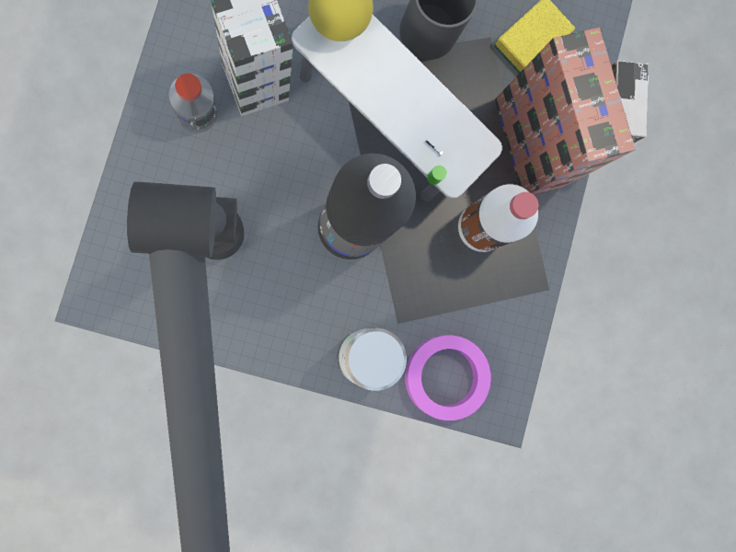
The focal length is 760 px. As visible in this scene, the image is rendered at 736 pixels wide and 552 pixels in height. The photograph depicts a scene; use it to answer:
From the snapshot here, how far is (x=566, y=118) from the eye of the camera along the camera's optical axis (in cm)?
85.9

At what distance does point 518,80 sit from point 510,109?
0.057m

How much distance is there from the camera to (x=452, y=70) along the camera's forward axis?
3.456ft

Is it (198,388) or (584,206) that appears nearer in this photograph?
(198,388)

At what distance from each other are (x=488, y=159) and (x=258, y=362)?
0.392 m

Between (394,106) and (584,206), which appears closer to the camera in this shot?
(394,106)

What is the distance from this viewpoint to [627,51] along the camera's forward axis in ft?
6.169

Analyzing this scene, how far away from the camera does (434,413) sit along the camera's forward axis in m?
0.990

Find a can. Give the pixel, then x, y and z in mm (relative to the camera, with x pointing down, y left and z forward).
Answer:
(372, 358), at (97, -5, 899)

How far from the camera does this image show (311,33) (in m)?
0.928

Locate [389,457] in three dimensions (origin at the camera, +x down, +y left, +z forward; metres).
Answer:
(0.412, -0.049, 1.727)

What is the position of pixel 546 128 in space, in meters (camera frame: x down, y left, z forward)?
(-0.178, -0.215, 0.918)

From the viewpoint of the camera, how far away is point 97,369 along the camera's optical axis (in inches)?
65.41

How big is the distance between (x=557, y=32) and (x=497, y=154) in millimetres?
234

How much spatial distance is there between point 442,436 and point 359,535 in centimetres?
29.0

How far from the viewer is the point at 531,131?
0.963m

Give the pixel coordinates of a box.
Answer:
[254,51]

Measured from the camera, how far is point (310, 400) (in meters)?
1.715

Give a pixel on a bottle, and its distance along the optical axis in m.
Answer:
[193,102], 0.910 m

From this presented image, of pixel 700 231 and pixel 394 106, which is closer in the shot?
pixel 394 106
